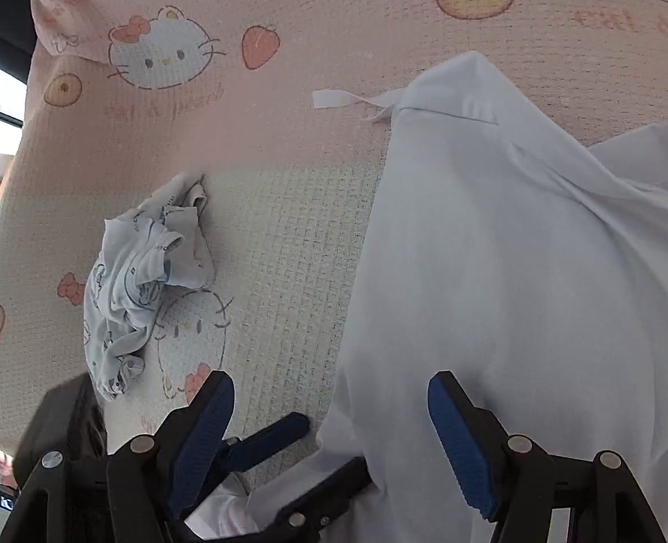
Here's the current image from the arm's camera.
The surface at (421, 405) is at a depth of 14.4cm.
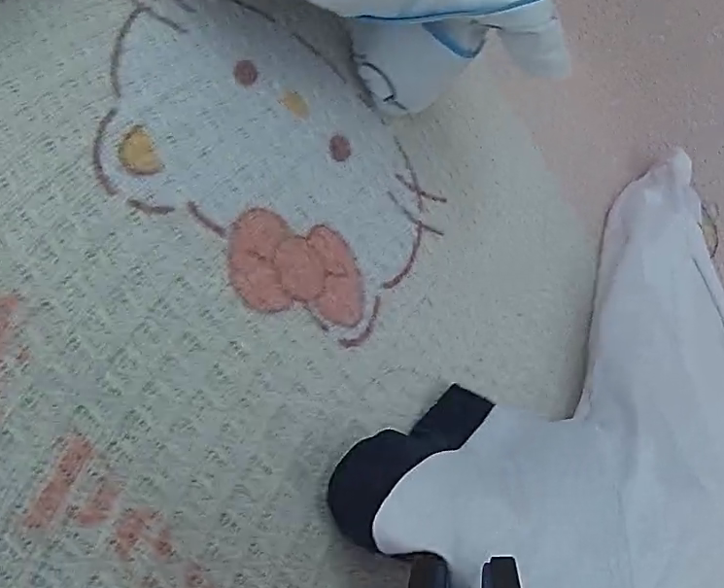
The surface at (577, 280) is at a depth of 30.6cm.
